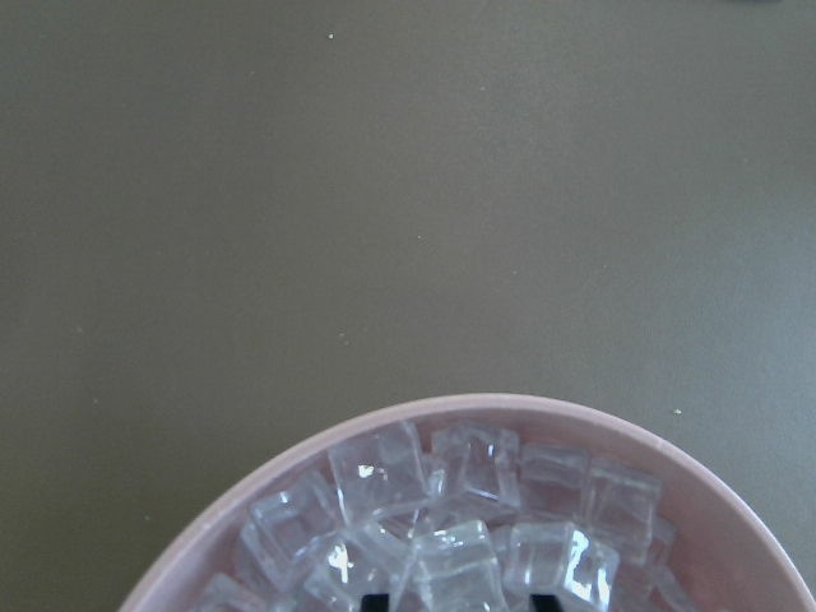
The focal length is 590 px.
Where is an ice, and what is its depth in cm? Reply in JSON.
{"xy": [378, 471], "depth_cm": 17.0}
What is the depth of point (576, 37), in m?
0.281
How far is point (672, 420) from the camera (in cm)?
26.4
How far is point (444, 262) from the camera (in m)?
0.255
